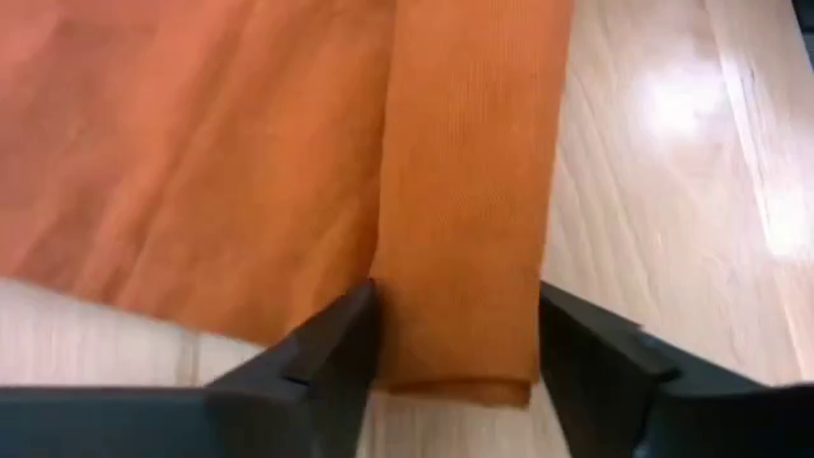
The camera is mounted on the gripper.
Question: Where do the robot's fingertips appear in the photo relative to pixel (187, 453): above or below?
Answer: Above

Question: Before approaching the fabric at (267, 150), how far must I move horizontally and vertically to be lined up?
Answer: 52 mm to the left / 37 mm up

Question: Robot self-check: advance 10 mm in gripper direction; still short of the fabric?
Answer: Yes

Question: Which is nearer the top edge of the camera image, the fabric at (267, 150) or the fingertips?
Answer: The fabric at (267, 150)

